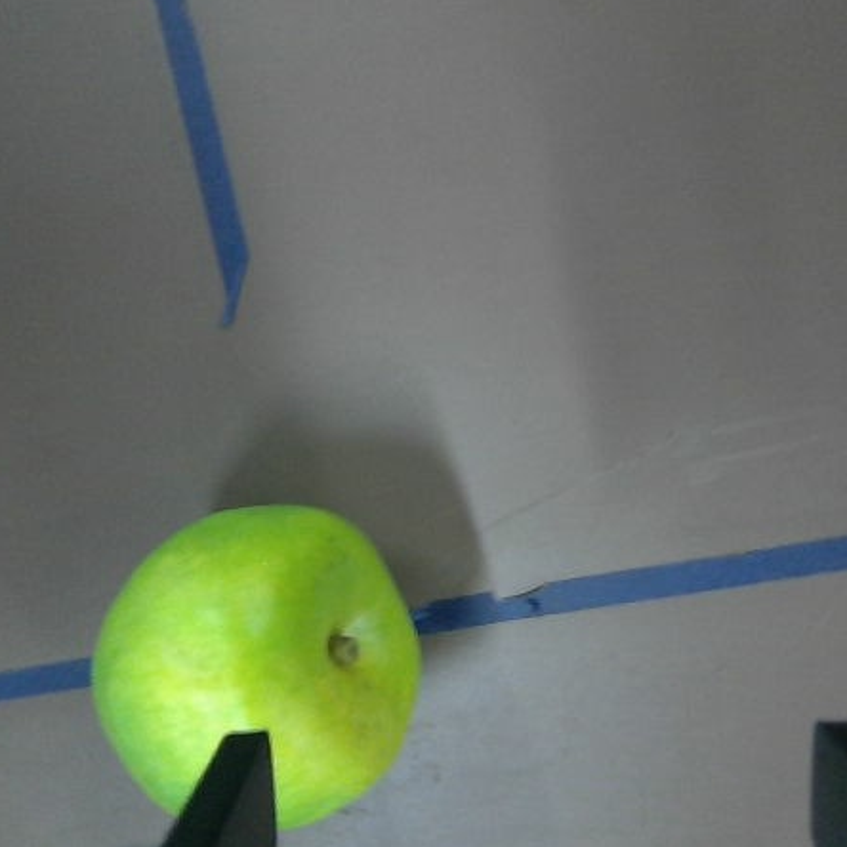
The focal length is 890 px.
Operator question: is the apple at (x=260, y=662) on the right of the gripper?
No
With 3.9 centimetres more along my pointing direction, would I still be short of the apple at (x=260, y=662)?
Yes
